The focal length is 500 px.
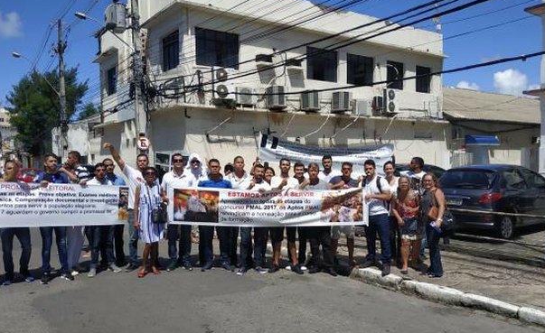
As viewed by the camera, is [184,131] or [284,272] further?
[184,131]

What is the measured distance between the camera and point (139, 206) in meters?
7.66

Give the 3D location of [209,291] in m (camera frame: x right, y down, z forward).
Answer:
(-0.85, 1.68, 6.74)

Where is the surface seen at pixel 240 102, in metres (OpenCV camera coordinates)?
(-1.22, -2.49, 19.56)

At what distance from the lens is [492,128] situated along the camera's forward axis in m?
27.9

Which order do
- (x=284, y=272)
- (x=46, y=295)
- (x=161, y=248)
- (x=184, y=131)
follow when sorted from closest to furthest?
1. (x=46, y=295)
2. (x=284, y=272)
3. (x=161, y=248)
4. (x=184, y=131)

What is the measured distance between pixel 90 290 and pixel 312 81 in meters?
17.0

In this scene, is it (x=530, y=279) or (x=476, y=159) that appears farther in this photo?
(x=476, y=159)

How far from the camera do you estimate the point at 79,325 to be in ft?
17.7

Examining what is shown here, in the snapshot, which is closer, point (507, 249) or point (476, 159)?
point (507, 249)

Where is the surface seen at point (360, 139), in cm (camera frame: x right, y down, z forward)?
(420, -130, 2393)

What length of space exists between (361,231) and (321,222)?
3400 millimetres

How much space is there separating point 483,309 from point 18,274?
6.70 meters

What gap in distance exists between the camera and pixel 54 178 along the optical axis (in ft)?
25.1

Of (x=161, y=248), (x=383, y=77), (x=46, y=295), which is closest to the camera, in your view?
(x=46, y=295)

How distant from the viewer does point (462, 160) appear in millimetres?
27258

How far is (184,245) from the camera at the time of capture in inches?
321

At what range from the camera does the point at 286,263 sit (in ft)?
27.9

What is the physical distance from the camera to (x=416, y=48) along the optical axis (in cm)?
2553

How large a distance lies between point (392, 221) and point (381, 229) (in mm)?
408

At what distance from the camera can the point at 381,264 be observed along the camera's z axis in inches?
303

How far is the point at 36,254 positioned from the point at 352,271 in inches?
239

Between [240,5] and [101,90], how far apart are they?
11.5 m
